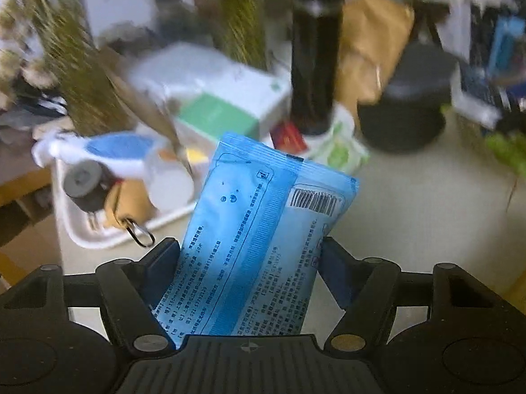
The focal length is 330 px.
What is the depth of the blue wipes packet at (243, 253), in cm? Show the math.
Real span ≈ 5.6 cm
Edges: (186, 231), (313, 281)
Span in pixels = sqrt((313 - 186)^2 + (281 - 231)^2) = 136 px
Depth = focal length * real span / span in pixels = 330 * 5.6 / 136 = 13.6 cm
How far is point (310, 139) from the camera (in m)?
0.478
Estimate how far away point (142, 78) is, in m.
0.470
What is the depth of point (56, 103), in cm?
59.5
